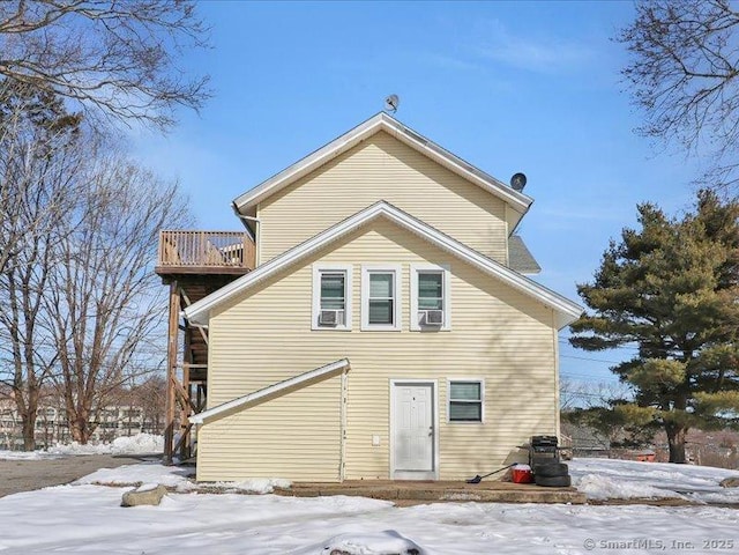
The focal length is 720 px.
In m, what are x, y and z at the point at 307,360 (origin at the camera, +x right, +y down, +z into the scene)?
(-1.32, 1.77, 15.41)

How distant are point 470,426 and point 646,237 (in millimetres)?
16186

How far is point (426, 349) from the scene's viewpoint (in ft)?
50.5

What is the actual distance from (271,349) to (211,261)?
450 centimetres

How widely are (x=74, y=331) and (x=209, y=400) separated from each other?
2095 centimetres

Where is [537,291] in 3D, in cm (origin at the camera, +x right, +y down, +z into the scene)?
(355, 30, 1521)

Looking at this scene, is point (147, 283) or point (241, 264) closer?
point (241, 264)

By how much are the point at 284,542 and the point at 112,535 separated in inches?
93.1

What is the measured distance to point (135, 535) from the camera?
9172 mm

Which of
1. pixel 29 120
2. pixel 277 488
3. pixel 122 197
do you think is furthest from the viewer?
pixel 122 197

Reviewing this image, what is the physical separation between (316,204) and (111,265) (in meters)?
20.1

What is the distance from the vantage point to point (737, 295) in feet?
80.7

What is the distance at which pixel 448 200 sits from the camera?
18.4 metres

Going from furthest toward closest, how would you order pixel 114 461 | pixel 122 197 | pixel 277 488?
pixel 122 197 > pixel 114 461 > pixel 277 488

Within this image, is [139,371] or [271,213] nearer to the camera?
[271,213]

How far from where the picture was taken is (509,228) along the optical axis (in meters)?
19.1

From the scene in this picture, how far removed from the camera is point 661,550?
8.48 metres

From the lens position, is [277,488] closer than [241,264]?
Yes

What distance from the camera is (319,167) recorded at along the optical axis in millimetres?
18547

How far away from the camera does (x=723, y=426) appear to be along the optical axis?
24.5 metres

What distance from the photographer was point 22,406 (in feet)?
103

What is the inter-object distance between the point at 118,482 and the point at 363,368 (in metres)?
5.46

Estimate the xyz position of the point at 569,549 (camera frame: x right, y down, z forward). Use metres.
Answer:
(2.34, 3.18, 8.41)
